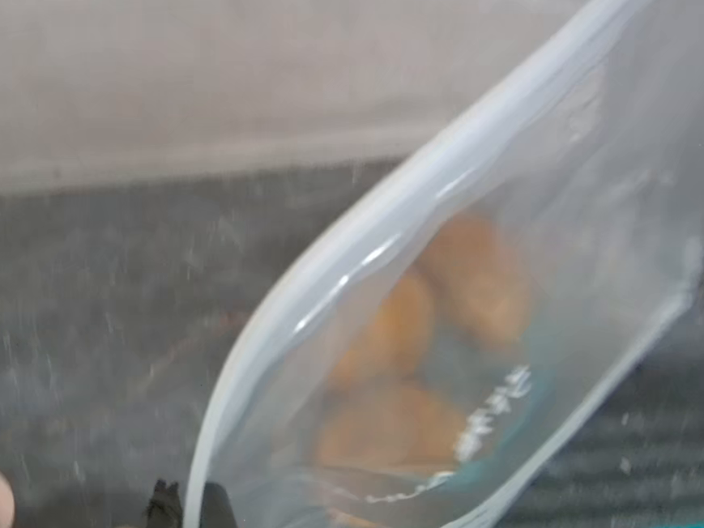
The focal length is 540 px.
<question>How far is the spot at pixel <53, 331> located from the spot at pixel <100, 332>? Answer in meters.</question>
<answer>0.032 m</answer>
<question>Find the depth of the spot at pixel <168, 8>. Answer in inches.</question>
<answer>12.8 in</answer>
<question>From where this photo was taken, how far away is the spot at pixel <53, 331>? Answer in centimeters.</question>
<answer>32.7 cm</answer>
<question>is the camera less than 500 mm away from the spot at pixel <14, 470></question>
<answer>yes</answer>
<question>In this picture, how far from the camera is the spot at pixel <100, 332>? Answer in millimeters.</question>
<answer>336 mm</answer>
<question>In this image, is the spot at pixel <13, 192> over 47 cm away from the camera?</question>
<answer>no</answer>
